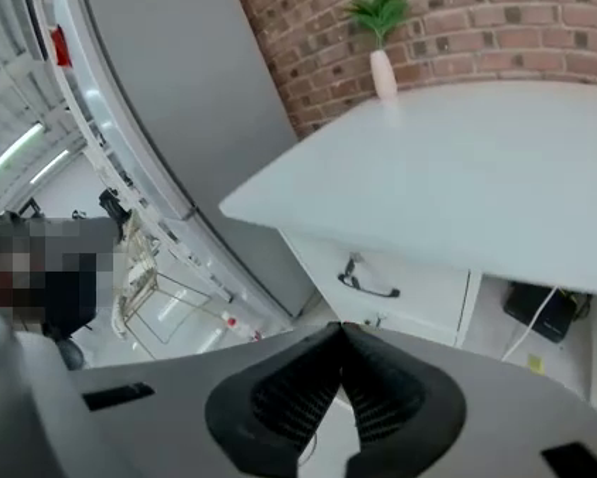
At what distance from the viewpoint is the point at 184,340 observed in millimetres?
1232

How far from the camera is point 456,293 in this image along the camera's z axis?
205 mm

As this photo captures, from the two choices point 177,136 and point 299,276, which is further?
point 299,276

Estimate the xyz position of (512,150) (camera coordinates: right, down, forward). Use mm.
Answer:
(220, -90, 142)

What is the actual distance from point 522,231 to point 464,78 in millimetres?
587

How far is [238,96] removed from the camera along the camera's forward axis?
0.63 meters

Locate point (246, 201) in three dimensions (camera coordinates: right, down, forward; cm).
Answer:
(-7.6, -5.3, 30.9)

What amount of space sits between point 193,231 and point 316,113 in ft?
2.05

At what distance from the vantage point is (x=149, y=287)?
91.1cm

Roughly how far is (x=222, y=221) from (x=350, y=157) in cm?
52.1

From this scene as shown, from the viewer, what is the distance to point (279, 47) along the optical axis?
0.64 meters

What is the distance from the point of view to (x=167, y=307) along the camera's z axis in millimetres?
1545

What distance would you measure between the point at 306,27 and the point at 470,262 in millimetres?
845

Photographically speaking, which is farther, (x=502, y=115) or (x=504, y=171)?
(x=502, y=115)

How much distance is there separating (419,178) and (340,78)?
2.128ft

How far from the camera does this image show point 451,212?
0.437ft

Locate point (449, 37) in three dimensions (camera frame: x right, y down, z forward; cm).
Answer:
(36.4, -52.1, 32.0)

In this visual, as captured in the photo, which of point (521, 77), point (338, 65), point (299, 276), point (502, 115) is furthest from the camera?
point (299, 276)

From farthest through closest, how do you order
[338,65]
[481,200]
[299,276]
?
1. [299,276]
2. [338,65]
3. [481,200]

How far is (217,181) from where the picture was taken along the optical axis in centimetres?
65.0

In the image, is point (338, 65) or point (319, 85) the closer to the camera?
point (338, 65)

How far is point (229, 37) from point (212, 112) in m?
0.29

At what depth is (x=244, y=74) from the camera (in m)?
0.62
